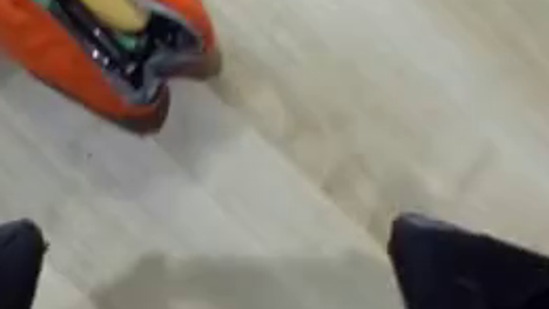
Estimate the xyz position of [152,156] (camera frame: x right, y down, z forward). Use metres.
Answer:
(-0.070, 0.001, 0.437)

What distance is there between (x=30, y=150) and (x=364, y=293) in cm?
20.8

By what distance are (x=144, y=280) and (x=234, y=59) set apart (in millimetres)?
138

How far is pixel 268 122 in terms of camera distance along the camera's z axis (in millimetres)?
449

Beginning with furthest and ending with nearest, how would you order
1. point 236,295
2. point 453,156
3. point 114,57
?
point 453,156, point 236,295, point 114,57

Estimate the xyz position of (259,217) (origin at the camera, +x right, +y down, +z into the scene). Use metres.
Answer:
(-0.009, 0.036, 0.442)

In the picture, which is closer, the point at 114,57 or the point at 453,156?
the point at 114,57

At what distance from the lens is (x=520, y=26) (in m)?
0.48

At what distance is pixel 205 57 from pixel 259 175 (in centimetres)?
7.8

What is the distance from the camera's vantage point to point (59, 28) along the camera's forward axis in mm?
354

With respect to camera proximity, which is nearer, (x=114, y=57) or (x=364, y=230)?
(x=114, y=57)

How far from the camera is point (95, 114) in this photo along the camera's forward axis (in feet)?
1.42

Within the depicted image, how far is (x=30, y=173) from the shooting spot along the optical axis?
0.42 metres

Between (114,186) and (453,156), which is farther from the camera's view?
(453,156)

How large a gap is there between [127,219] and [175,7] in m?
0.13

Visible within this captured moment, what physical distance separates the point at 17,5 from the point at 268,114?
0.16 metres

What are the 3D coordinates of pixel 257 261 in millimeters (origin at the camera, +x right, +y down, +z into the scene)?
(-10, 62, 439)

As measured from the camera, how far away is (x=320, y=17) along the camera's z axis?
0.46m

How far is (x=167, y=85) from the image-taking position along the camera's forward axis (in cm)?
44.1

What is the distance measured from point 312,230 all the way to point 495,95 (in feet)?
0.45

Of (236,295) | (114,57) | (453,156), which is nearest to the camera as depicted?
(114,57)

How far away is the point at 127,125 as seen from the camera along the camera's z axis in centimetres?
43.7

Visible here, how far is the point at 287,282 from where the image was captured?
44.0 centimetres
